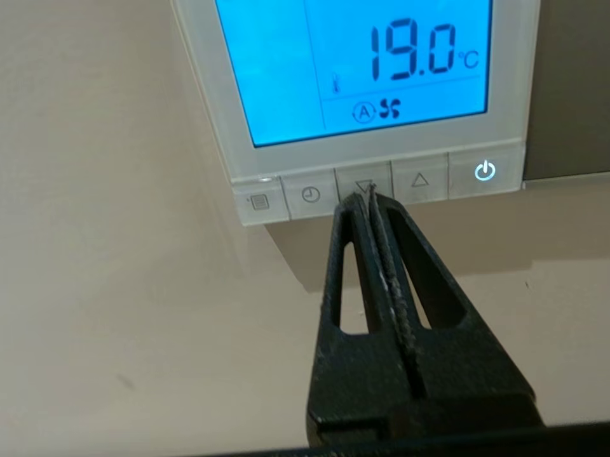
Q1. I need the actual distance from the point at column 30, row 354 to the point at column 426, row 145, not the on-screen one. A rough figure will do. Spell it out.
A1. Nineteen centimetres

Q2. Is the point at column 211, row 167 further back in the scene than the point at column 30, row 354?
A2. No

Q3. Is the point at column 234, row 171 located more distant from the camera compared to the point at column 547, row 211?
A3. No

